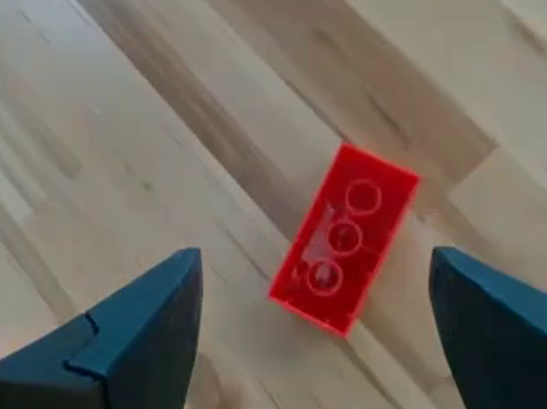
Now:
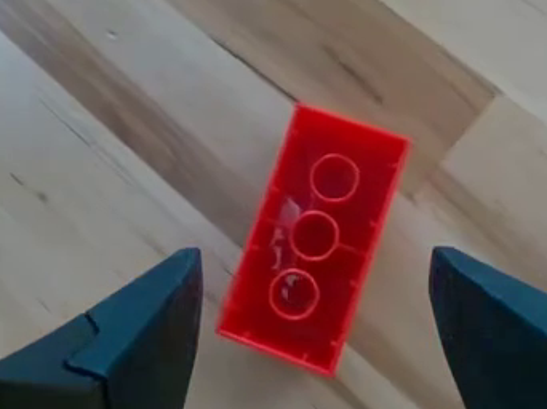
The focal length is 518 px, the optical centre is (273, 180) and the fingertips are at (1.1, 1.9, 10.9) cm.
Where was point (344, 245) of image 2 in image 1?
[365, 246]
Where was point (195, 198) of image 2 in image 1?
[258, 198]
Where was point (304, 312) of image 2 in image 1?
[330, 291]
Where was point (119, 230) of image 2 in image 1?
[200, 216]
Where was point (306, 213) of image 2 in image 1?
[340, 221]
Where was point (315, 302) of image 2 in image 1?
[339, 285]
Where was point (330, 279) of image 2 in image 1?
[351, 269]
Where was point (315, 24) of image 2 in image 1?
[364, 81]
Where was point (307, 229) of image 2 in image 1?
[339, 232]
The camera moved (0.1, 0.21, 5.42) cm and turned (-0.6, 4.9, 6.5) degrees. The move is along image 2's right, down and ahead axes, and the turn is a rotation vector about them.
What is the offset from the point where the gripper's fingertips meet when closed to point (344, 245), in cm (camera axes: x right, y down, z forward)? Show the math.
Match in image 1: (365, 246)
Lens distortion: small
With the camera's turn undone = (365, 246) rotated by (0.6, -4.9, -6.5) degrees = (326, 232)
Disparity in x = 326 − 344 = -18 px
Pixels from centre = 326 − 273 = 53 px
Depth = (focal length × move right − pixels from centre × move ahead) ÷ disparity = (518 × 0.1 − 53 × 5.42) ÷ (-18) = (51.8 − 287.26) ÷ (-18) = -235.46 ÷ (-18) = 13.1 cm
Right of the camera = (x − centre x) × depth ÷ focal length = (344 − 273) × 13.1 ÷ 518 = 1.8 cm
Down from the camera = (y − centre y) × depth ÷ focal length = (245 − 180) × 13.1 ÷ 518 = 1.6 cm
Offset = (right, down, depth) − fingertips = (1.8, 1.6, 13.1) − (1.1, 1.9, 10.9) = (0.7, -0.3, 2.2) cm
Between the fingers? no
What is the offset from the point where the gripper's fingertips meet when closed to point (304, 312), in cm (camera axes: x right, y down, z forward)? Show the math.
Match in image 1: (330, 291)
Lens distortion: small
With the camera's turn undone = (330, 291) rotated by (0.6, -4.9, -6.5) degrees = (297, 280)
Disparity in y = 280 − 312 = -32 px
Pixels from centre = 280 − 180 = 100 px
Depth = (focal length × move down − pixels from centre × move ahead) ÷ disparity = (518 × 0.21 − 100 × 5.42) ÷ (-32) = (108.78 − 542) ÷ (-32) = -433.22 ÷ (-32) = 13.5 cm
Right of the camera = (x − centre x) × depth ÷ focal length = (304 − 273) × 13.5 ÷ 518 = 0.8 cm
Down from the camera = (y − centre y) × depth ÷ focal length = (312 − 180) × 13.5 ÷ 518 = 3.4 cm
Offset = (right, down, depth) − fingertips = (0.8, 3.4, 13.5) − (1.1, 1.9, 10.9) = (-0.3, 1.5, 2.6) cm
Between the fingers? no
